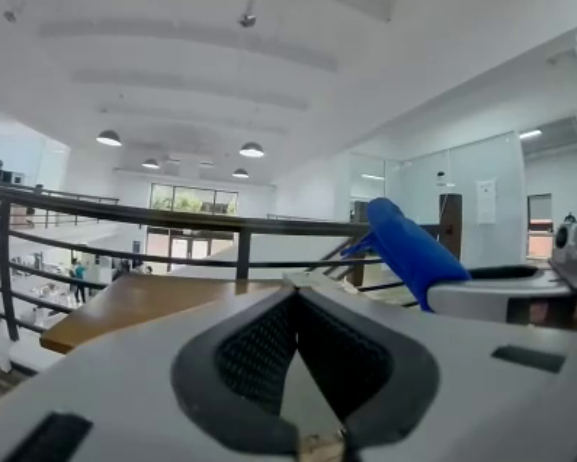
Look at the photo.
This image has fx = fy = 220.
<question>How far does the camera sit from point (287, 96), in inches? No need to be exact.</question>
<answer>151 in, roughly.</answer>
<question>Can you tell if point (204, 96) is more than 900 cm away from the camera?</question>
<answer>No.</answer>
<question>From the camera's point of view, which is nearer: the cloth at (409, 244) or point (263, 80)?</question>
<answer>the cloth at (409, 244)</answer>
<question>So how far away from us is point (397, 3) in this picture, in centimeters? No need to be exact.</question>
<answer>Around 157 cm.</answer>
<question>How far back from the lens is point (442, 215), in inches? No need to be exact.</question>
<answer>Depth: 64 in.</answer>
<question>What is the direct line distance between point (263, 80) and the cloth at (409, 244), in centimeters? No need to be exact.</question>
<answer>It comes to 424 cm.</answer>
